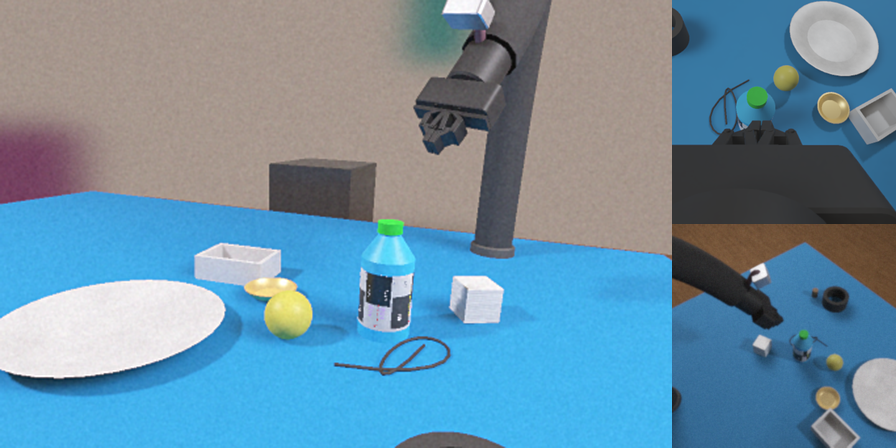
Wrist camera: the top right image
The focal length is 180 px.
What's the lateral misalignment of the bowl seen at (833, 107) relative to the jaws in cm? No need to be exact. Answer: 15 centimetres right.
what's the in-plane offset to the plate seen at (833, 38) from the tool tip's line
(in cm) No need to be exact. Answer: 18 centimetres right, then 10 centimetres up.
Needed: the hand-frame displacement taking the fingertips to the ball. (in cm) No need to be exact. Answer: 4 centimetres right, then 1 centimetre up, then 24 centimetres forward.
